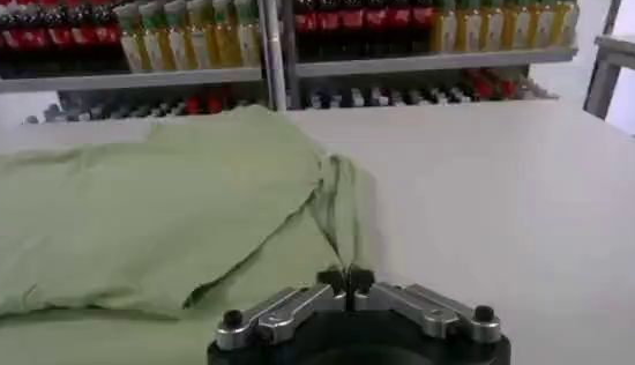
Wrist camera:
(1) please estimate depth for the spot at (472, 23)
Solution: Roughly 116.2 cm
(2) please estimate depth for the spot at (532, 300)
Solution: Roughly 21.6 cm
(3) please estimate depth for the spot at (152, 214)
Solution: Roughly 33.1 cm
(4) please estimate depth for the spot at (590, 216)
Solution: Roughly 28.7 cm
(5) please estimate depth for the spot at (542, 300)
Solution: Roughly 21.6 cm
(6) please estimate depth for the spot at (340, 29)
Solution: Roughly 120.6 cm
